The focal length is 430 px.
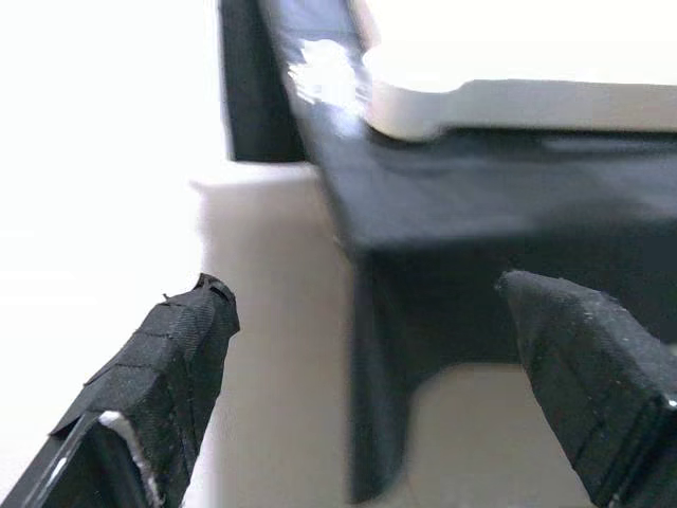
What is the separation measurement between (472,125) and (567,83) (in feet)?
0.201

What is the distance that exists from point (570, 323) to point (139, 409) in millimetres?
73

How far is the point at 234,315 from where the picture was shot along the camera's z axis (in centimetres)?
10.4

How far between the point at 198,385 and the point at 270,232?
2.553ft

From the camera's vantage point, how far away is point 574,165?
27.6 centimetres

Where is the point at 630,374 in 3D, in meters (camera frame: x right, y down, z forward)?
(0.043, 0.018, 0.064)

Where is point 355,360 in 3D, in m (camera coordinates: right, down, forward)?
(0.007, 0.055, 0.222)

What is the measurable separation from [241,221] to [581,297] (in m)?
0.815

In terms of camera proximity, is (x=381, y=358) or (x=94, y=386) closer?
(x=94, y=386)

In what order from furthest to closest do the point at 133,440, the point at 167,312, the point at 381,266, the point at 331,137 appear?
the point at 331,137 > the point at 381,266 > the point at 167,312 > the point at 133,440

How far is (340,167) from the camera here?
10.04 inches

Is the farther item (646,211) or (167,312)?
(646,211)

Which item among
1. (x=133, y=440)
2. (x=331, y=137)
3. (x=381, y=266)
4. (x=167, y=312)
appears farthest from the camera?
(x=331, y=137)

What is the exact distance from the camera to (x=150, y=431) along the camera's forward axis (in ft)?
0.210

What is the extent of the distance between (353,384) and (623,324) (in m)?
0.168

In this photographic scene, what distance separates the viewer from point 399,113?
263mm

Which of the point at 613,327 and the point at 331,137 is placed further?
the point at 331,137

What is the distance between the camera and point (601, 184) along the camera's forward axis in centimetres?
26.4

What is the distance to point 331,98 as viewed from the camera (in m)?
0.310

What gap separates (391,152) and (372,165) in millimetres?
19

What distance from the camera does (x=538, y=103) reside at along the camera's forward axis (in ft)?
0.886

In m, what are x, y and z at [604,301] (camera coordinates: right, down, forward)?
(0.047, 0.009, 0.077)

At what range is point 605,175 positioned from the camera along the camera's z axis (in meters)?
0.272
